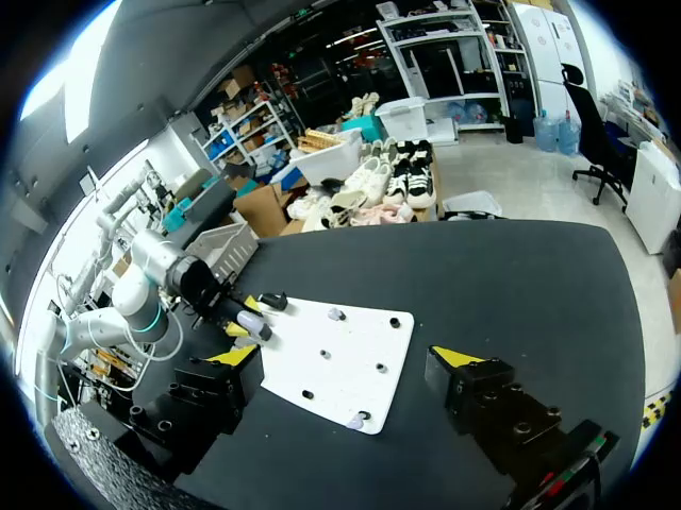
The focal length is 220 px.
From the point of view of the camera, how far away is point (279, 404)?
265 mm

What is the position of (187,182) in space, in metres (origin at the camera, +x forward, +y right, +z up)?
(2.838, -2.587, 1.395)

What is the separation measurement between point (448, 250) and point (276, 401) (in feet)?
1.131

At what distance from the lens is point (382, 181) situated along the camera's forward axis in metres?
0.929

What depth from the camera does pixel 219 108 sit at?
269.9cm

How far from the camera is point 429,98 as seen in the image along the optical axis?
2.034 metres

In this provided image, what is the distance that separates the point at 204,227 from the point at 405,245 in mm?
1358

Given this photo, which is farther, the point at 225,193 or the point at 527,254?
the point at 225,193

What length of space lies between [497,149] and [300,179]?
2.187 m

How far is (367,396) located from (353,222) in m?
0.639

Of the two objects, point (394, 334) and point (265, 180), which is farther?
point (265, 180)

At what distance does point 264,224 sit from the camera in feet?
5.430

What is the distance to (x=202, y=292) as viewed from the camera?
1.103ft

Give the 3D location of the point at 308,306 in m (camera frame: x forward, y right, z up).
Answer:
(0.356, -0.060, -0.064)

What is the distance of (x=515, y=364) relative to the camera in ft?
0.587

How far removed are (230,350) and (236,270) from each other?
23.1cm

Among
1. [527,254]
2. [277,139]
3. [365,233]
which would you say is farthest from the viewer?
[277,139]

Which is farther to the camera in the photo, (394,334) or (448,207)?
(448,207)

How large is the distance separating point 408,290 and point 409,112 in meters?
1.210

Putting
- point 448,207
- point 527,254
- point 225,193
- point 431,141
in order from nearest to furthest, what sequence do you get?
point 527,254
point 431,141
point 225,193
point 448,207

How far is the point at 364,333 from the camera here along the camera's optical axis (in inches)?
11.23

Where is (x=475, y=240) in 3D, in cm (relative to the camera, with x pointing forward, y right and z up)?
(31.4, 20.7, 4.2)

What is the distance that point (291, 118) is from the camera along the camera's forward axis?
9.578 ft
